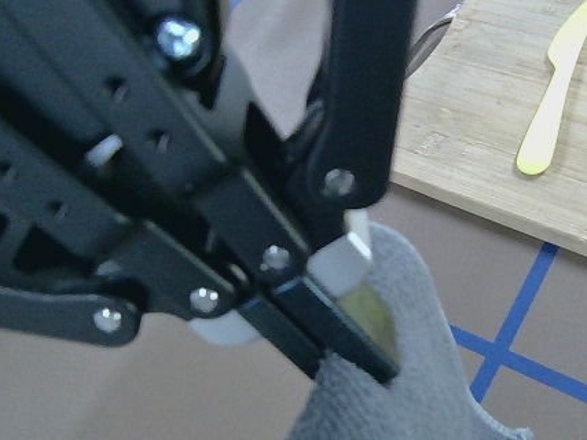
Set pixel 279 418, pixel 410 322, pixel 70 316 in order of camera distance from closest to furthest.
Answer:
pixel 70 316 → pixel 410 322 → pixel 279 418

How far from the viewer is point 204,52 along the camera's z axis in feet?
0.307

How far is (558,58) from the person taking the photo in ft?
1.493

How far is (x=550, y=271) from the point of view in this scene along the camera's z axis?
1.267 ft

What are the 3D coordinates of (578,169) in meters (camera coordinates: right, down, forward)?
(0.186, -0.033, 0.403)

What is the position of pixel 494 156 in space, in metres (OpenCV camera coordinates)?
(0.139, -0.045, 0.433)

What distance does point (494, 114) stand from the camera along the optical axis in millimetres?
453

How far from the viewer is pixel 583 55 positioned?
453mm

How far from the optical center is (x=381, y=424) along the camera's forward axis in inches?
4.84

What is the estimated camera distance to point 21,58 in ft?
0.301

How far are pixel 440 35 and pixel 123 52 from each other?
49.0 centimetres

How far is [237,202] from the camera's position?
0.105 meters

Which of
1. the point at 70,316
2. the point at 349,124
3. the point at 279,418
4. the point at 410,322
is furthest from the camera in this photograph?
the point at 279,418

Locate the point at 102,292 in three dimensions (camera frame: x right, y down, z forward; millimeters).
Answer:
(-36, 14, 123)

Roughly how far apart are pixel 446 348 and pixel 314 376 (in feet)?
0.124

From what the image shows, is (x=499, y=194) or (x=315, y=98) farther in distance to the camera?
(x=499, y=194)

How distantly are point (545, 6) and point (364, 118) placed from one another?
46.6 centimetres

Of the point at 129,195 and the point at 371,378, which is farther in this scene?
the point at 371,378

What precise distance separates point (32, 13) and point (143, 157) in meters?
0.024

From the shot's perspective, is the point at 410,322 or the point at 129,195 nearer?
the point at 129,195

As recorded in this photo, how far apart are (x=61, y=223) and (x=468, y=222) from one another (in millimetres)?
358

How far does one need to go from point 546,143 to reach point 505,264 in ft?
0.290

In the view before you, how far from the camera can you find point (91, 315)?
0.408 ft
